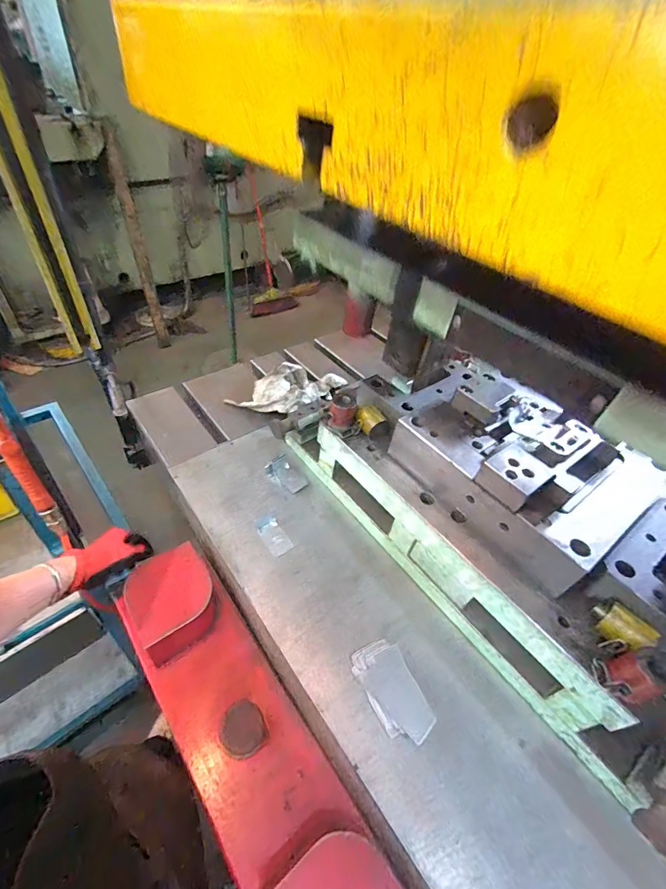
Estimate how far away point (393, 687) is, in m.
0.47
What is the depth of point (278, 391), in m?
0.85
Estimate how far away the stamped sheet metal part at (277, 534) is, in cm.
64.7
